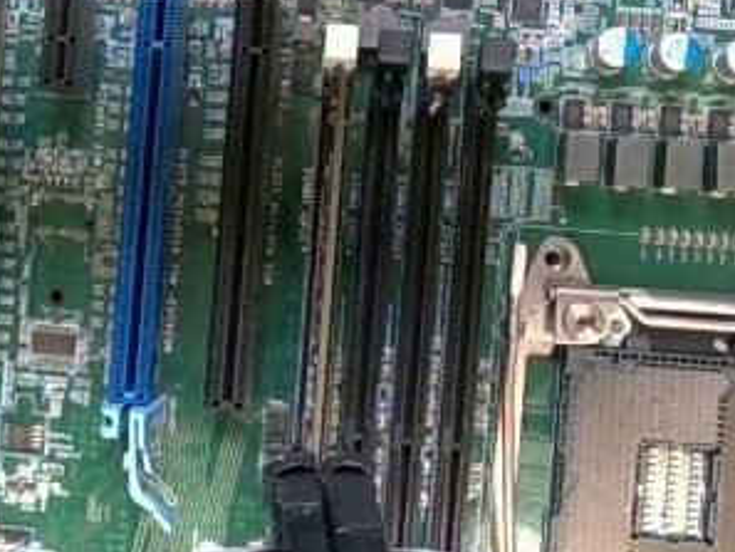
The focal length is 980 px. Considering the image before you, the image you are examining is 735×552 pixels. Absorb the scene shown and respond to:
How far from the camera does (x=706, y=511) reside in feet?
0.718

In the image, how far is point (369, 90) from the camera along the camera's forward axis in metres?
0.205

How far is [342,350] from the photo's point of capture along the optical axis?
0.693ft

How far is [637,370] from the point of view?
0.707 feet

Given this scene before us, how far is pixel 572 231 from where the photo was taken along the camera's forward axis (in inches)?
8.49

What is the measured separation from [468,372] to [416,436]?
1.8 centimetres

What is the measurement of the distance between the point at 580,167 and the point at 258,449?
0.091 meters

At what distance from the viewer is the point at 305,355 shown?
0.694ft

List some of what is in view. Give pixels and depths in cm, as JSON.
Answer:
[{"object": "ram", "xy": [325, 246], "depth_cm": 20.9}, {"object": "empty processor socket", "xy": [676, 466], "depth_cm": 21.8}]

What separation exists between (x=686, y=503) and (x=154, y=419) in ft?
0.376

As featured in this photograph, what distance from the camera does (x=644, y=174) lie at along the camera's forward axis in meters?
0.210

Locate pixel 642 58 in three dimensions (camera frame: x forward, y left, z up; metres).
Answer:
(0.216, -0.058, 0.047)

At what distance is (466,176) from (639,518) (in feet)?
0.266

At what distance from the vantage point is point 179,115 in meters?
0.208

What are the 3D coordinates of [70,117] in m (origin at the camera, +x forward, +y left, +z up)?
(0.208, 0.065, 0.035)
